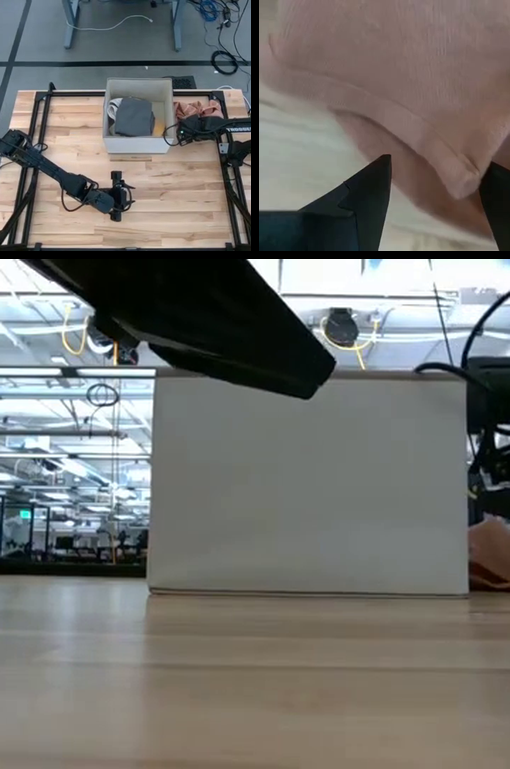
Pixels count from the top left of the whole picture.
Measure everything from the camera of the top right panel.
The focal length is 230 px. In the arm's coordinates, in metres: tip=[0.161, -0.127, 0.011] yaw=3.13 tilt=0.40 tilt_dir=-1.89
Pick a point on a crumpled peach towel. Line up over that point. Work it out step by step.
Crumpled peach towel: at (470, 83)
Going straight down, the gripper lands at: (435, 165)
Error right in the picture ≈ 0.018 m
Error up in the picture ≈ 0.040 m
Picture right, in the arm's axes = (cos(yaw), sin(yaw)) = (cos(3.13), sin(3.13)) = (-1.000, 0.012)
Picture up, in the arm's axes = (-sin(yaw), cos(yaw)) = (-0.012, -1.000)
Move = error right * picture right + error up * picture up = 0.018 * (-1.000, 0.012) + 0.040 * (-0.012, -1.000) = (-0.018, -0.040) m
Goal = tip + move = (0.161, -0.127) + (-0.018, -0.040) = (0.143, -0.167) m
Distance to move = sqrt((-0.018)^2 + (-0.040)^2) = 0.044 m
Lined up to begin with (within 0.02 m)? 0.044 >= 0.02, so no
